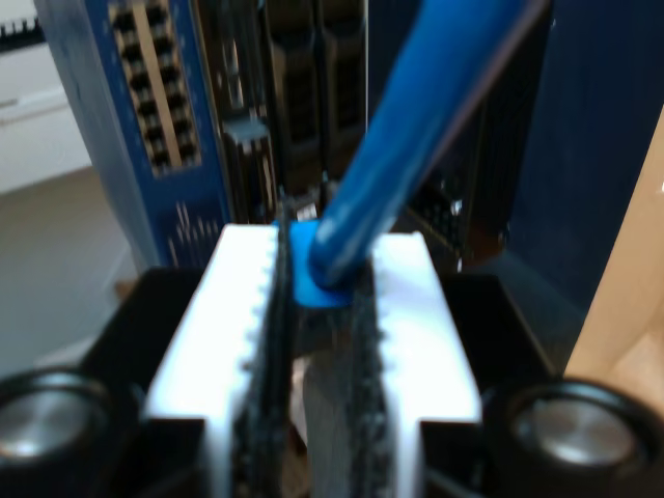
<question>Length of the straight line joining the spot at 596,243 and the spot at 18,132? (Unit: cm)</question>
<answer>192.4 cm.</answer>
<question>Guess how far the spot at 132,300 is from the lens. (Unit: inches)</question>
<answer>3.5 in.</answer>
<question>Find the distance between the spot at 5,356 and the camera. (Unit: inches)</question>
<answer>72.1 in.</answer>
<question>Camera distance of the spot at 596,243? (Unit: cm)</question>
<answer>43.4 cm.</answer>
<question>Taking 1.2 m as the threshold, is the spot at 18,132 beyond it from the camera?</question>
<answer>Yes.</answer>
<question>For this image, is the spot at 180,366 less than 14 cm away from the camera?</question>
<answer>Yes.</answer>
